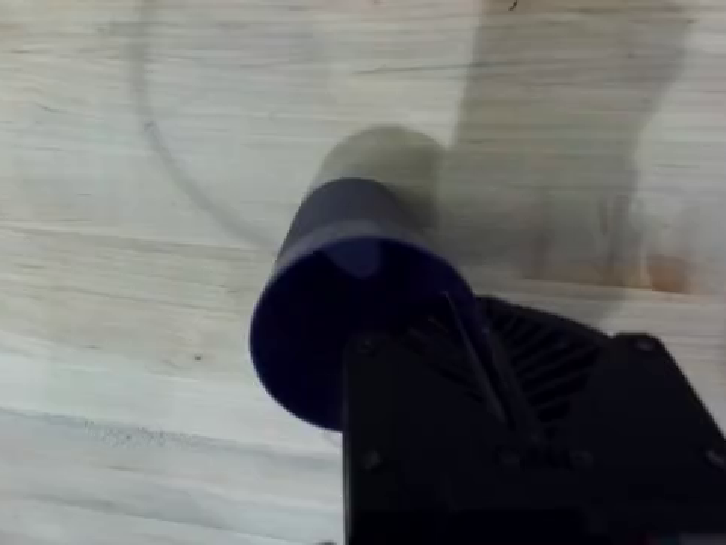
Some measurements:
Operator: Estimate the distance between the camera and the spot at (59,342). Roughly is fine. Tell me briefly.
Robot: 335 mm, roughly.
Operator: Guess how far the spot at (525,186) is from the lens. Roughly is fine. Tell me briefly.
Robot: About 261 mm.
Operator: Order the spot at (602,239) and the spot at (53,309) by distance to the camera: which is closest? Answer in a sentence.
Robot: That would be the spot at (602,239).
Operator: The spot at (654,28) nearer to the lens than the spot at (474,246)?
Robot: yes
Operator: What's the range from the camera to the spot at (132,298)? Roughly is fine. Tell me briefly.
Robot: Depth: 313 mm.
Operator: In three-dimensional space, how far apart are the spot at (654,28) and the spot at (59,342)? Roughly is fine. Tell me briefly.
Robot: Around 353 mm, point to point.
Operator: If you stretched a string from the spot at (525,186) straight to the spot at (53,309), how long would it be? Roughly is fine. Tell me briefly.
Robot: Somewhere around 277 mm.
